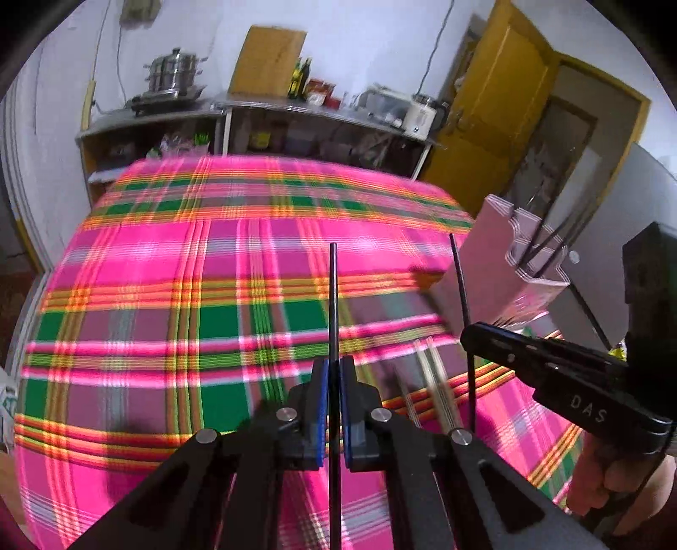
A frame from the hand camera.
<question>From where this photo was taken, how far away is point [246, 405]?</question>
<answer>It's 0.171 metres away.</answer>
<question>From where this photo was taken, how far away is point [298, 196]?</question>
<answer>It's 0.376 metres away.</answer>
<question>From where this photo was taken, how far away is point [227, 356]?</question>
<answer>It's 0.190 metres away.</answer>
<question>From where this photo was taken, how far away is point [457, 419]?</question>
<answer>It's 0.201 metres away.</answer>
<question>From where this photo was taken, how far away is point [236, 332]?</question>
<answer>It's 0.207 metres away.</answer>
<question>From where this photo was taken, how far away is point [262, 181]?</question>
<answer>It's 0.389 metres away.</answer>
